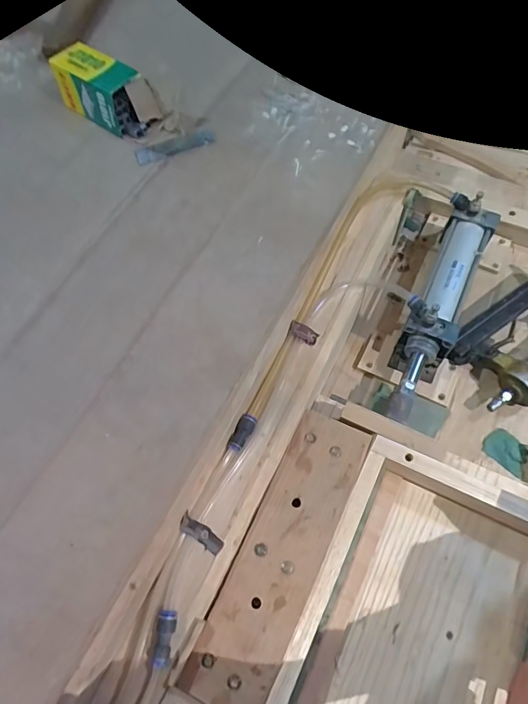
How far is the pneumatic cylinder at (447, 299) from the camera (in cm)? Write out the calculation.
Endpoints: (481, 191), (416, 430)
Real size ≈ 31.4 cm
Apparent size = √((481 − 416)² + (430 − 191)²) = 248 px
Focal length ≈ 450 px
Distance from the camera = focal length × real size ÷ apparent size = 450 × 31.4 ÷ 248 = 57.0 cm
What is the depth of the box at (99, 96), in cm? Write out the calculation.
Endpoints: (49, 57), (159, 122)
Real size ≈ 15.6 cm
Apparent size = √((159 − 49)² + (122 − 57)²) = 128 px
Distance from the camera = focal length × real size ÷ apparent size = 450 × 15.6 ÷ 128 = 54.8 cm
